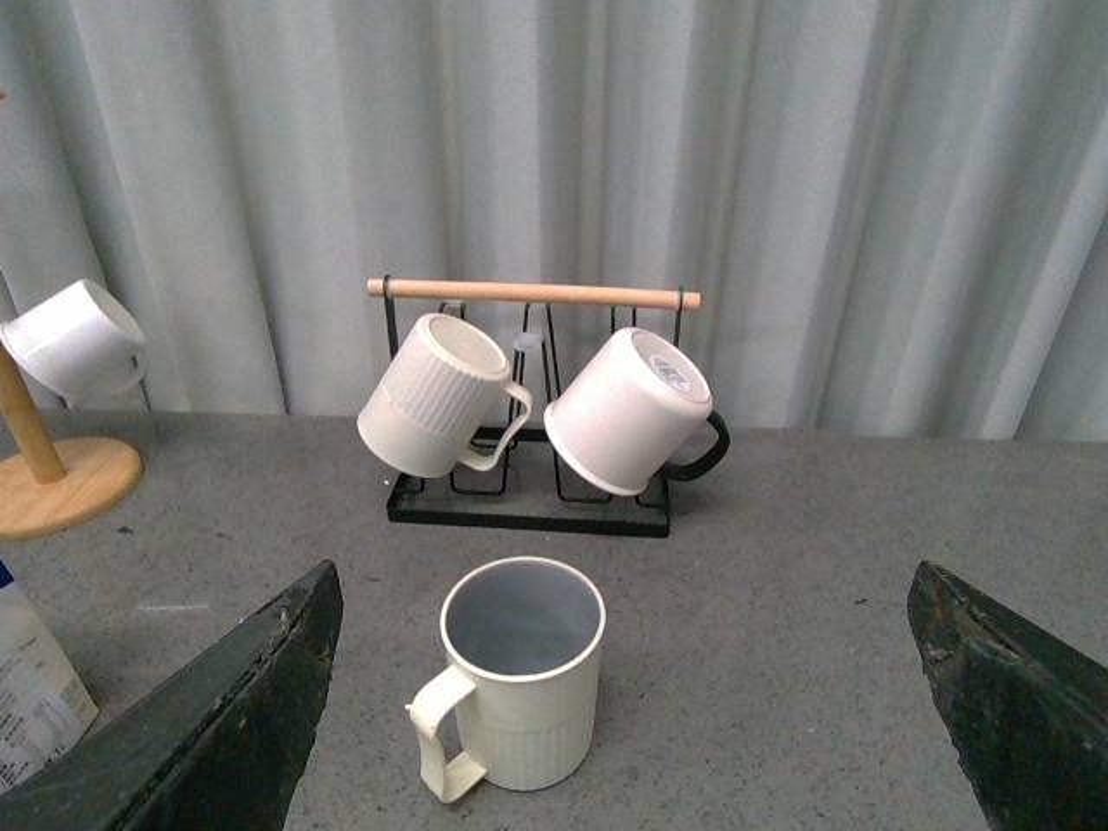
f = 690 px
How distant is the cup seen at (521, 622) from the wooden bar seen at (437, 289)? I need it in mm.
around 256 millimetres
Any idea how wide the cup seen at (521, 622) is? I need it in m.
around 0.077 metres
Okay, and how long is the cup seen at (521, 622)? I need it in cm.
around 11.8 centimetres
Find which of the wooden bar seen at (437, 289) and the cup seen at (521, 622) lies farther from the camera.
the wooden bar
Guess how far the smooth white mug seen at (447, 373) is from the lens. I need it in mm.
around 461 millimetres
